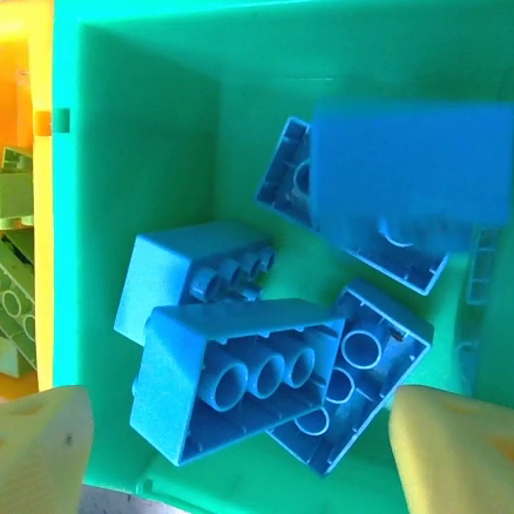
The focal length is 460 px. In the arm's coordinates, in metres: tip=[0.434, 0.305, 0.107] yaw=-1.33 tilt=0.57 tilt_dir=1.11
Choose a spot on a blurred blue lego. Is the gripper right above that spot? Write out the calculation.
Blurred blue lego: pixel (410, 162)
Going straight down, the gripper lands at: (310, 339)
Error right in the picture ≈ 0.030 m
Error up in the picture ≈ 0.048 m
Picture right, in the arm's axes = (cos(yaw), sin(yaw)) = (cos(-1.33), sin(-1.33)) = (0.238, -0.971)
Picture up, in the arm's axes = (-sin(yaw), cos(yaw)) = (0.971, 0.238)
Move = error right × picture right + error up × picture up = 0.030 × (0.238, -0.971) + 0.048 × (0.971, 0.238) = (0.054, -0.018) m
Target = tip + move = (0.434, 0.305) + (0.054, -0.018) = (0.488, 0.287) m
Distance to move = √(0.054² + (-0.018)²) = 0.057 m
Lined up (within 0.02 m)? 0.057 ≥ 0.02, so no
